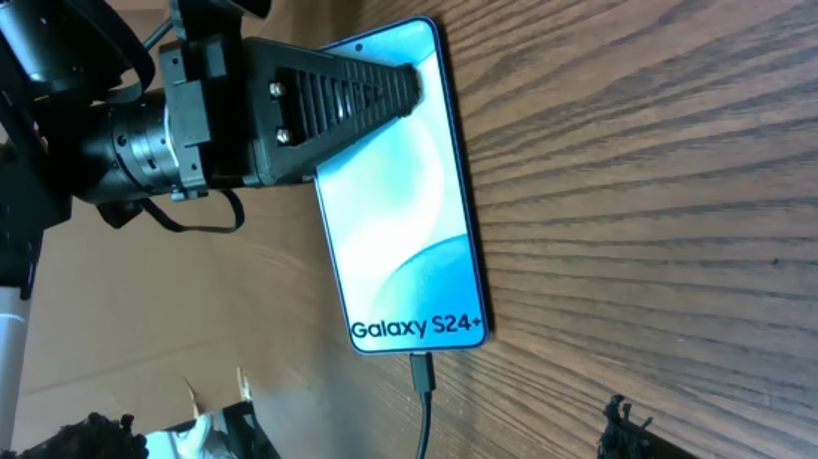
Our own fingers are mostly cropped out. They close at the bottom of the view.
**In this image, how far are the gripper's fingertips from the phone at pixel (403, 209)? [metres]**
0.160

